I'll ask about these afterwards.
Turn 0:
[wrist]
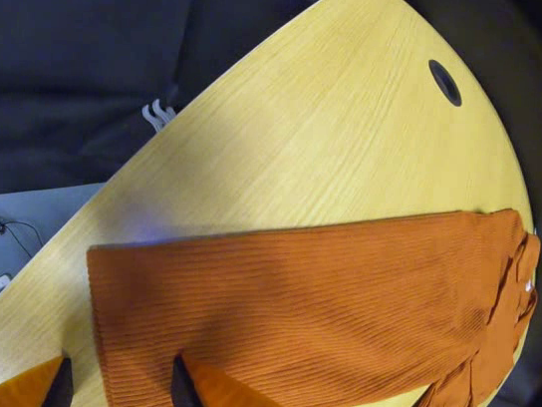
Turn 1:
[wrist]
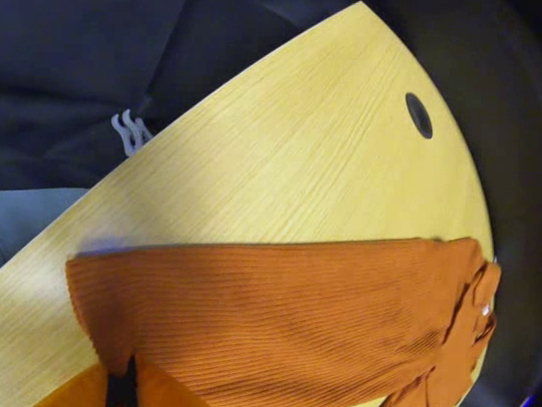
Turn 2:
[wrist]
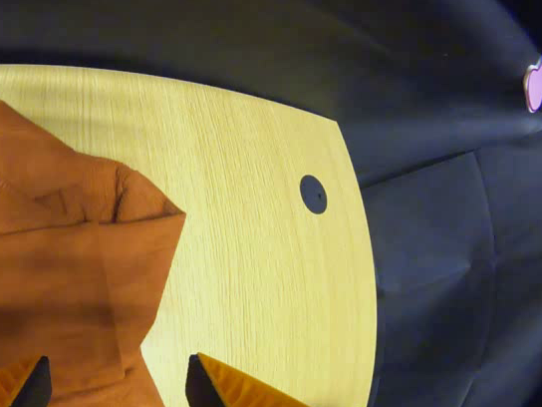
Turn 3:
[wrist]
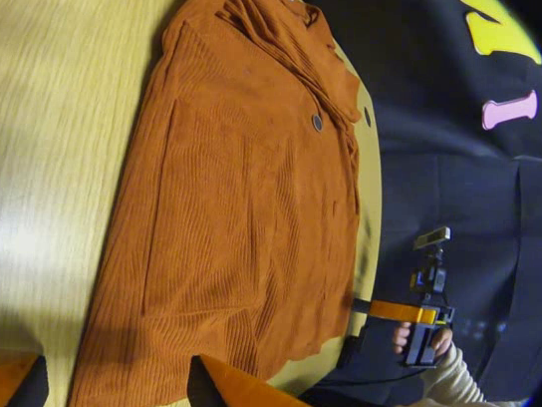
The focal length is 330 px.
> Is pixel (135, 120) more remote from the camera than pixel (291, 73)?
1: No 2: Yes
1
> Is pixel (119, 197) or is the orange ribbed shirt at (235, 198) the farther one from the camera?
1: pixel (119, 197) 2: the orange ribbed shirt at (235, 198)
2
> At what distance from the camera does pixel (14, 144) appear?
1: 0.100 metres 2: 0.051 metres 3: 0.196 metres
1
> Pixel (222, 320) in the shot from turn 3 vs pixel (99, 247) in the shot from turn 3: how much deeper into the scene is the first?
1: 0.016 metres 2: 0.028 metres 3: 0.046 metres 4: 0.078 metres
4
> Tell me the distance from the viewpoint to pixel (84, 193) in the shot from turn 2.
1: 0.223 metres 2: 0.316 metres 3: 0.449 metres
1
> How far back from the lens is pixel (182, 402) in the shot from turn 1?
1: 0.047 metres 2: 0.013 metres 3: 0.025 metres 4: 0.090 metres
4
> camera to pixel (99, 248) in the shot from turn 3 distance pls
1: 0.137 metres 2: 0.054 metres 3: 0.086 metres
1
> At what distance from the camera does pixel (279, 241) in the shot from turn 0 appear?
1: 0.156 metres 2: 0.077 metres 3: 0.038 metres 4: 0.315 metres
1
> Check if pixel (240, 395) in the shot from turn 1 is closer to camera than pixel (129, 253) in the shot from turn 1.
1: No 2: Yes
1
